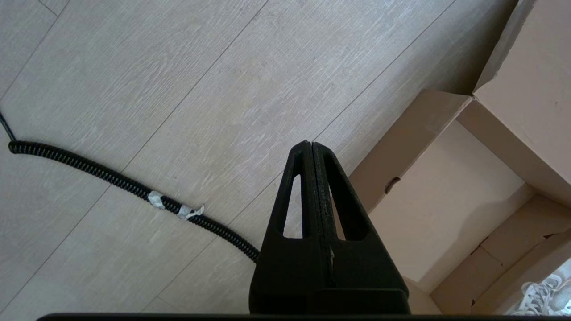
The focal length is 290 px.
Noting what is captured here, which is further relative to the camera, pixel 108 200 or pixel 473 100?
pixel 108 200

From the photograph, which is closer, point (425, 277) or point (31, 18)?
point (31, 18)

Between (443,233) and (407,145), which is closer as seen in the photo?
(407,145)

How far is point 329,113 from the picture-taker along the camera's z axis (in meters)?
0.479

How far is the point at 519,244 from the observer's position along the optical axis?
53.2cm

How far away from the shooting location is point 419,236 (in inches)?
22.56

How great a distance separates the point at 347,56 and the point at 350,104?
76 mm

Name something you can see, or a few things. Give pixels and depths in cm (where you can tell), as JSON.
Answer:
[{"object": "small notch", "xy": [391, 183], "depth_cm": 40.3}, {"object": "taped coiled cable", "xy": [134, 189]}]

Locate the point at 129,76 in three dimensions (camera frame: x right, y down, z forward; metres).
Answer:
(-0.246, -0.140, 0.450)

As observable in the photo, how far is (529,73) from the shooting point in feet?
1.183

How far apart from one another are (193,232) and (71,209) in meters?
0.230

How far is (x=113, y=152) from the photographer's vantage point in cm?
49.8

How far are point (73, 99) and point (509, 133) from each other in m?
0.655

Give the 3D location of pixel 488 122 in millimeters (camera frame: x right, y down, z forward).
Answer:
(283, -60, 402)

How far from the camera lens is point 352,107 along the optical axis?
18.77 inches

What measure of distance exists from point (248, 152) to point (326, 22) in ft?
0.783

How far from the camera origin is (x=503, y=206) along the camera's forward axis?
55.7 centimetres

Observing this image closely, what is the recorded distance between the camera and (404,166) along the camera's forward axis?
0.402 m
